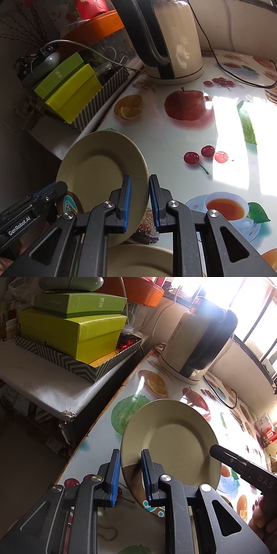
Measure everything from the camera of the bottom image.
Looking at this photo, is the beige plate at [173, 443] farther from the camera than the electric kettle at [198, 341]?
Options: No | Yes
No
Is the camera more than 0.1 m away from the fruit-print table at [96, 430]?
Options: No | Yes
Yes
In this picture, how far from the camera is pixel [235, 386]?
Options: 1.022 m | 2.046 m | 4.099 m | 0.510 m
0.510 m
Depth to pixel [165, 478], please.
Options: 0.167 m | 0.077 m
0.077 m
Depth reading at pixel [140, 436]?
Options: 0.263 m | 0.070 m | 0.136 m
0.136 m
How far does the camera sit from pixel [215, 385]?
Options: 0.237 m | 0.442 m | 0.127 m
0.442 m
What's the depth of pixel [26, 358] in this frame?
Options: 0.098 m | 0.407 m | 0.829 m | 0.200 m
0.200 m
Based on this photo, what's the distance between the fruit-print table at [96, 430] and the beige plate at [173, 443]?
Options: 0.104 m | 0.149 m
0.104 m
